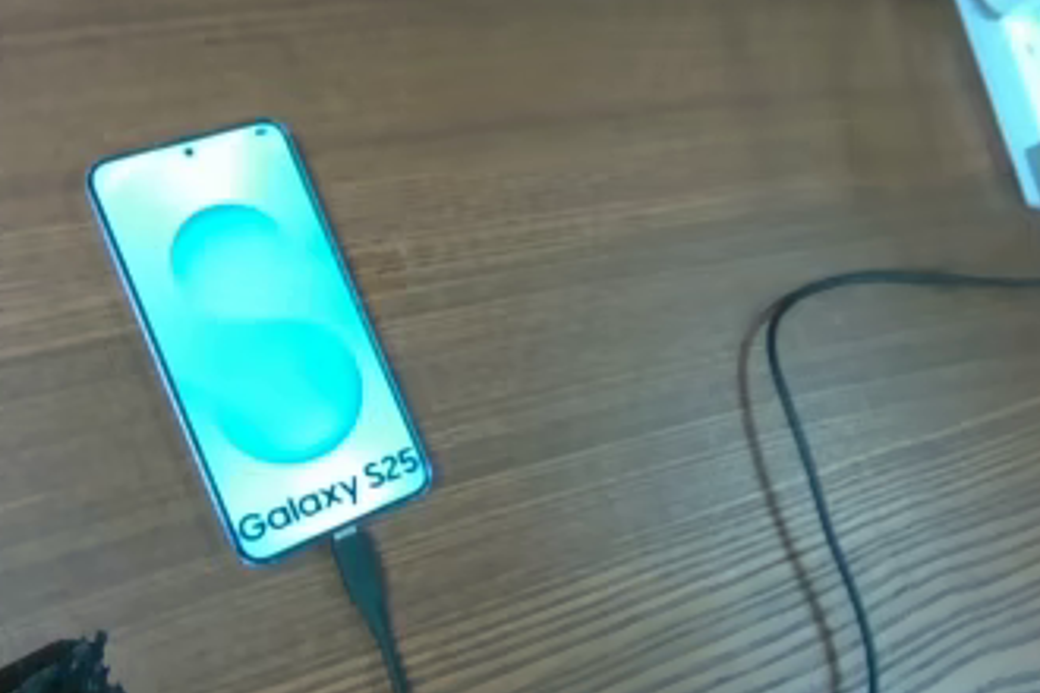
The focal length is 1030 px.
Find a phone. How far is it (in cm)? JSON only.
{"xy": [269, 354], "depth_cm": 34.7}
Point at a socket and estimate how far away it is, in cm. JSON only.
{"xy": [1025, 39], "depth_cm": 52.9}
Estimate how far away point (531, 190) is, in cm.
41.4
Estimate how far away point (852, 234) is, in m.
0.480
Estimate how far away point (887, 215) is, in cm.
49.2
